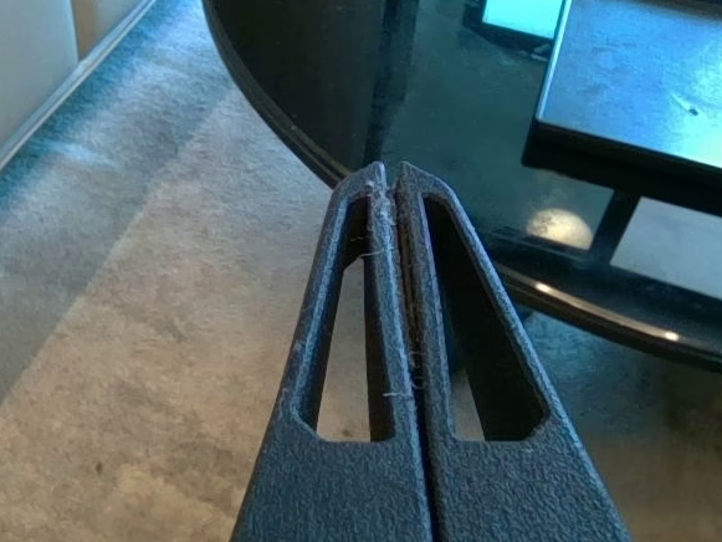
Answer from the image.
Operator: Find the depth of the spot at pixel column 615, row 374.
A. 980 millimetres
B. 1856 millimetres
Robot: A
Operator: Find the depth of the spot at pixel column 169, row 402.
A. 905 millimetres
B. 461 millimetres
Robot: A
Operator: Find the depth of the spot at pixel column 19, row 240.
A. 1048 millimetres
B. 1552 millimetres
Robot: A
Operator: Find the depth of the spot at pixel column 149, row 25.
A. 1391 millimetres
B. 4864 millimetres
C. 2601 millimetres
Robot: A
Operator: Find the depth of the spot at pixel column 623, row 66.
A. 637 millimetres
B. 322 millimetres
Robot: A
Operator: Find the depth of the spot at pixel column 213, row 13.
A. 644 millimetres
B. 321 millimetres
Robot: A
